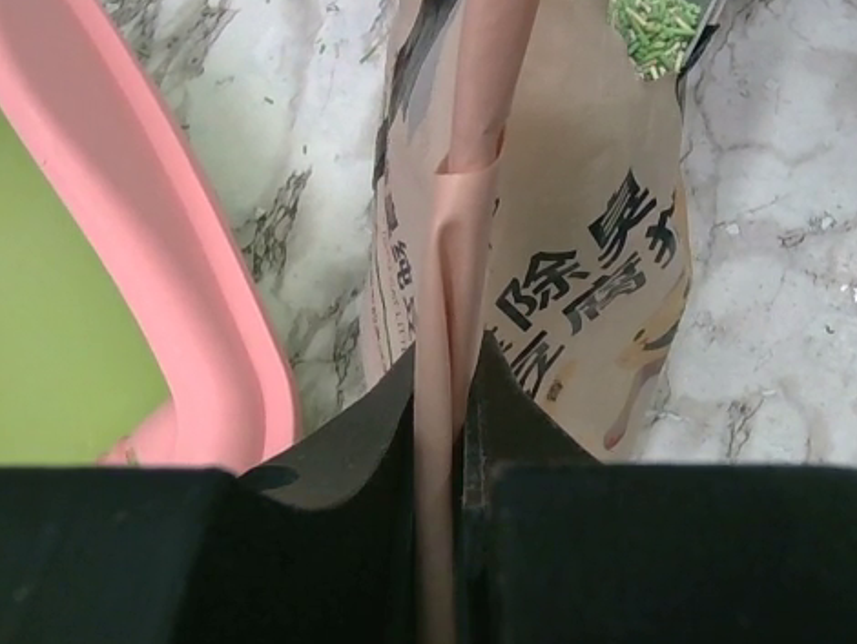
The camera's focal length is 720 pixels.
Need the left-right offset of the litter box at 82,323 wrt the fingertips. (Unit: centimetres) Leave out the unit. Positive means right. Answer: -22.0
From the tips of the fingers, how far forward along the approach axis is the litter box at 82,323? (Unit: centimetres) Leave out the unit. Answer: 14.8
